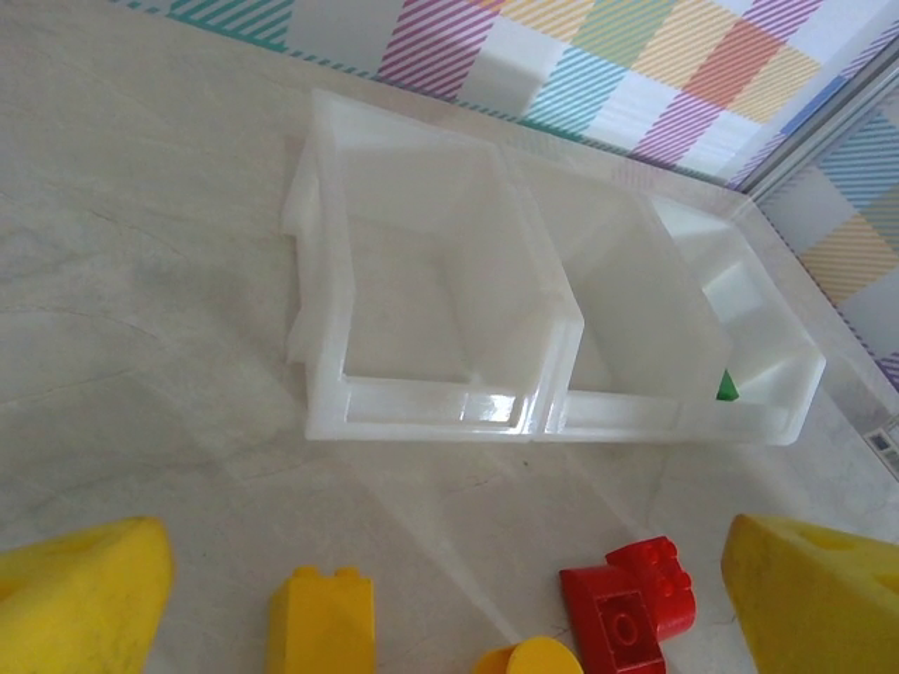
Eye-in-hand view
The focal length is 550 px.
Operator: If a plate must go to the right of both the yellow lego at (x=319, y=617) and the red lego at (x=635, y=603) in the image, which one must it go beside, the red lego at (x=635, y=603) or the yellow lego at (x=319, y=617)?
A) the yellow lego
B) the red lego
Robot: B
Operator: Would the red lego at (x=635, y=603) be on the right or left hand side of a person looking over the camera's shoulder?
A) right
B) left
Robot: A
